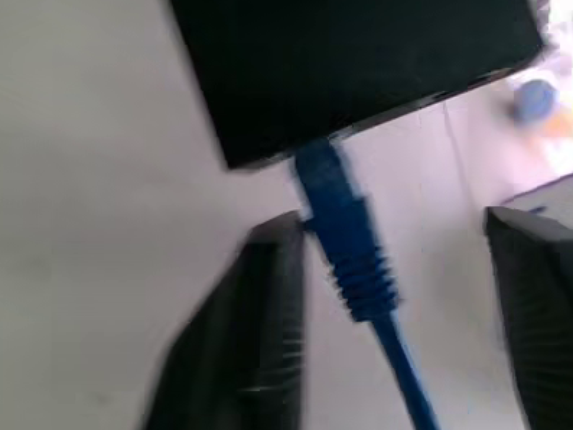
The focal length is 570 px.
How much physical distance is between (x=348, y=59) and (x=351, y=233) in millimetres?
29

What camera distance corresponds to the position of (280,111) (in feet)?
0.317

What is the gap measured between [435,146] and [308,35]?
0.806ft

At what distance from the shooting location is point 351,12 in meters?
0.092

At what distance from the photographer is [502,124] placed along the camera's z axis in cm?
39.2

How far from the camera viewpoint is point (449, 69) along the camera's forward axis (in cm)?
9.0

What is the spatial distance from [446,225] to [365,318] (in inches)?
8.07

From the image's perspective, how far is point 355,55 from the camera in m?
0.092

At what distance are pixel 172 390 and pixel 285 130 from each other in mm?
47

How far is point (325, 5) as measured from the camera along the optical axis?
9.2 centimetres

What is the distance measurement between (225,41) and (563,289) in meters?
0.064

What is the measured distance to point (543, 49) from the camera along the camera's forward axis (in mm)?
90

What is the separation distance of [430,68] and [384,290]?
3.8cm

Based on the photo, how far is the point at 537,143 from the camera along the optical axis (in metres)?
0.417

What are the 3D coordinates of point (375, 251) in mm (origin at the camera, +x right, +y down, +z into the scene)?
(16, 6, 98)

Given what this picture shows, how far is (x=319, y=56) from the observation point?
94 mm

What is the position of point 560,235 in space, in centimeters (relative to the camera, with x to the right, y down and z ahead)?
(4.1, 0.3, 8.2)

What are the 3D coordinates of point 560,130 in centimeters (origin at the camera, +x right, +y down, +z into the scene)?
(21.2, -6.5, 42.6)
